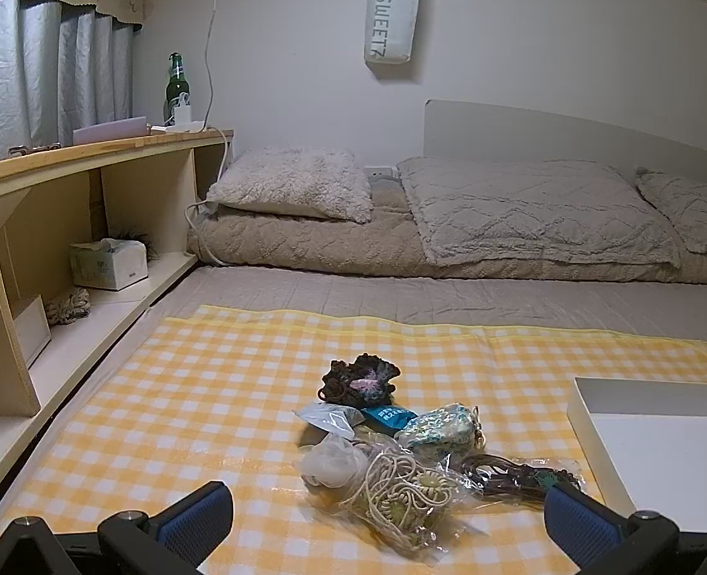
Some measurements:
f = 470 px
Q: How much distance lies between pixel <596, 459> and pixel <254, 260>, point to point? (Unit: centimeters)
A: 82.3 cm
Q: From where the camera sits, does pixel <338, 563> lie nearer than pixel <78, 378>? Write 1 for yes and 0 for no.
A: 1
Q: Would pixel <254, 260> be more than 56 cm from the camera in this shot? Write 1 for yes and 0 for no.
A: 1
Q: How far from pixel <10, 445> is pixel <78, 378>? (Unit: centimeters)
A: 16.5 cm
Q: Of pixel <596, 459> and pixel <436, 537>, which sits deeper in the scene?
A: Pixel <596, 459>
